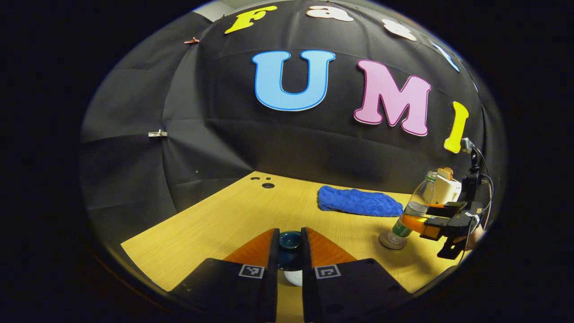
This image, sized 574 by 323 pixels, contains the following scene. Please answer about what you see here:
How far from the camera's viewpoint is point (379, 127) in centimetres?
46.0

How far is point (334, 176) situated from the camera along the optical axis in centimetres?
60.8

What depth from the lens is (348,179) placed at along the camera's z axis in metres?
0.595

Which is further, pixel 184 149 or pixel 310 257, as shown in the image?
pixel 184 149

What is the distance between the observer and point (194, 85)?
1.661 ft

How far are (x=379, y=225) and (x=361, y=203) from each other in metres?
0.123

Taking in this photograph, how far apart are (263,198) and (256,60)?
2.069 feet

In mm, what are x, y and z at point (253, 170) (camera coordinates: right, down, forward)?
(-176, 39, 720)

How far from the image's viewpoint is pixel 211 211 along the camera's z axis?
1.209 ft

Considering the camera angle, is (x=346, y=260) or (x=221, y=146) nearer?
(x=346, y=260)

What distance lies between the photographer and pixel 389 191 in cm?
55.3

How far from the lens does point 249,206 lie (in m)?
0.430

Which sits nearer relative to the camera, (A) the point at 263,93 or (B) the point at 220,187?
(A) the point at 263,93

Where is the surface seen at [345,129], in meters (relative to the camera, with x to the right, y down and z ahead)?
(0.226, -0.150, 0.505)

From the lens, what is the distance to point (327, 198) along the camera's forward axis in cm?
48.1

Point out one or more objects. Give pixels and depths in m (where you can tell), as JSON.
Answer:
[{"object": "bottle", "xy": [415, 208]}, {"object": "dark blue teacup lid", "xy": [290, 241], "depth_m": 0.116}, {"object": "wooden table", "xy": [215, 224], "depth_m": 0.313}]

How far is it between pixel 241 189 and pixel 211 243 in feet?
1.033

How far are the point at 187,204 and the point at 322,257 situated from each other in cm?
79.6
